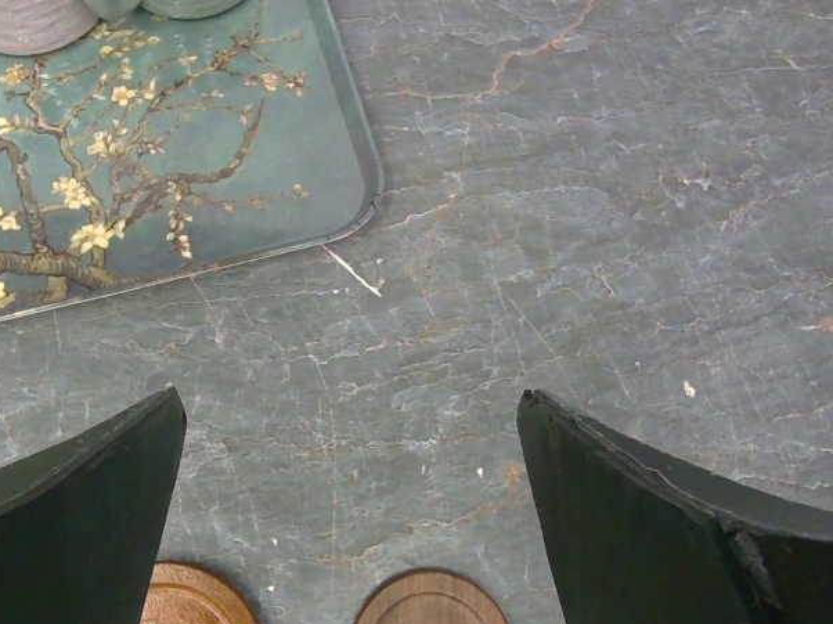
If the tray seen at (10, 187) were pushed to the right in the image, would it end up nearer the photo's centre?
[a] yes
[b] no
a
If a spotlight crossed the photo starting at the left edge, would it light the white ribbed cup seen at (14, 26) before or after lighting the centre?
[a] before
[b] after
a
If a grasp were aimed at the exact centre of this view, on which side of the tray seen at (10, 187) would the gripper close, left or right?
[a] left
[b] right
b
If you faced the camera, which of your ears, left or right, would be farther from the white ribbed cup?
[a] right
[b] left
b
